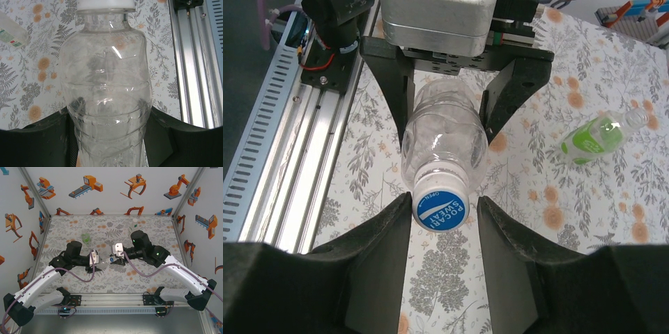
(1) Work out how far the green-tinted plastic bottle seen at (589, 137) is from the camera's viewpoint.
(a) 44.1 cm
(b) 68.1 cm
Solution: a
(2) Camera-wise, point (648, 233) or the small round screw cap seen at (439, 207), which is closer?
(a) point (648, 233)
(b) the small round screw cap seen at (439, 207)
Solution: b
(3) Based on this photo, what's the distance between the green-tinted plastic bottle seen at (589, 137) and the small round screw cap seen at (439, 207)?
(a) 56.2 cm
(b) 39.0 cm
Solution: b
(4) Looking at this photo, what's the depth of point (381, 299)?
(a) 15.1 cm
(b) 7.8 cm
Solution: b
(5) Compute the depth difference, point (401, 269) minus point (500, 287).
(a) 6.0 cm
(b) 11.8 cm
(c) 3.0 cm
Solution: c
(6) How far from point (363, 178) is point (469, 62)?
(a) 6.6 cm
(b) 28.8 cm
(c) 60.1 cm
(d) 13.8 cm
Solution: b
